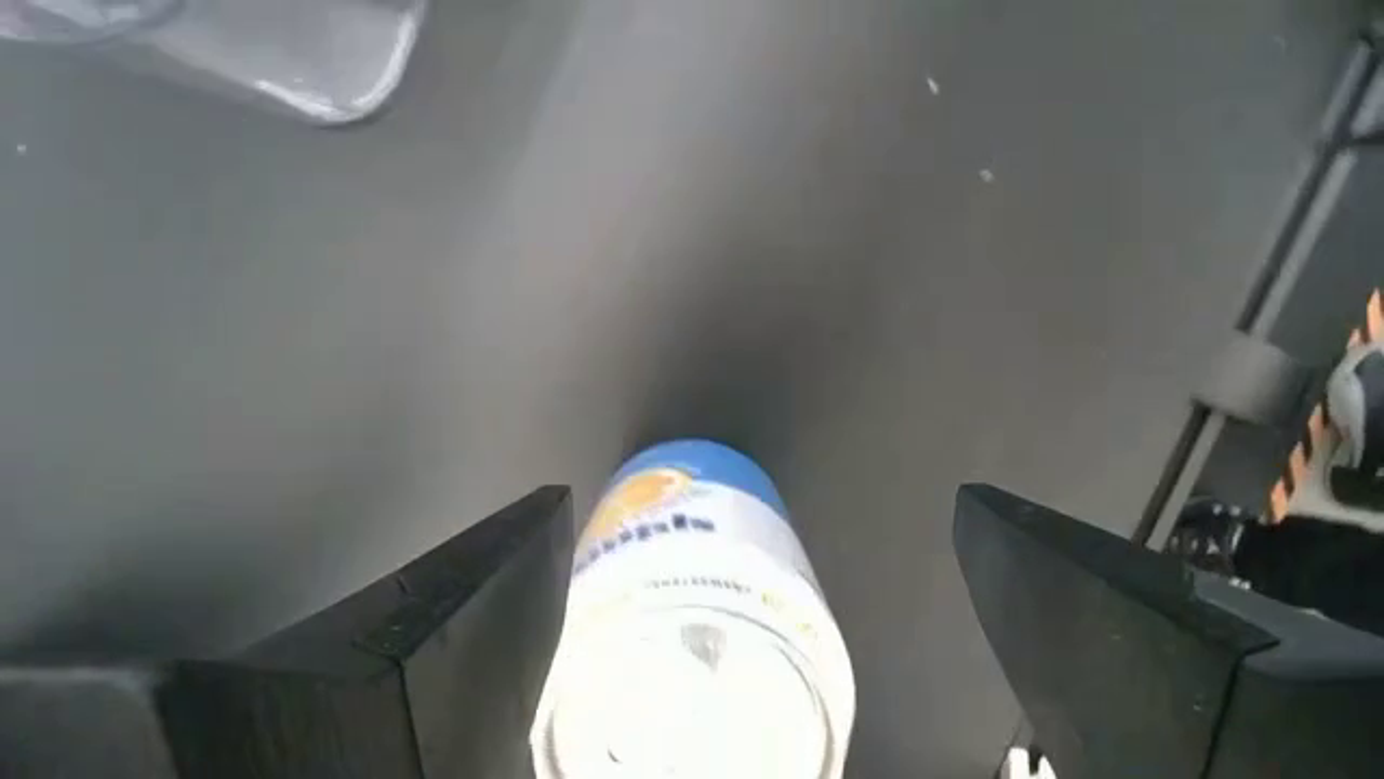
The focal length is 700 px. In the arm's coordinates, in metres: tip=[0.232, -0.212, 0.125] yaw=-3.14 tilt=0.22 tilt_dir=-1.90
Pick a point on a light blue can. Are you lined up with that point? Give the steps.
Light blue can: at (690, 617)
Where the gripper would land: (701, 398)
Error right in the image: about -0.011 m
Error up in the image: about -0.021 m
Image right, in the arm's axes = (cos(yaw), sin(yaw)) = (cos(-3.14), sin(-3.14)) = (-1.000, -0.002)
Image up, in the arm's axes = (-sin(yaw), cos(yaw)) = (0.002, -1.000)
Move = error right * image right + error up * image up = -0.011 * (-1.000, -0.002) + (-0.021) * (0.002, -1.000) = (0.011, 0.021) m
Target = tip + move = (0.232, -0.212) + (0.011, 0.021) = (0.243, -0.191) m
Length of the move = sqrt(0.011^2 + 0.021^2) = 0.024 m
Lined up (within 0.02 m)? 0.024 >= 0.02, so no
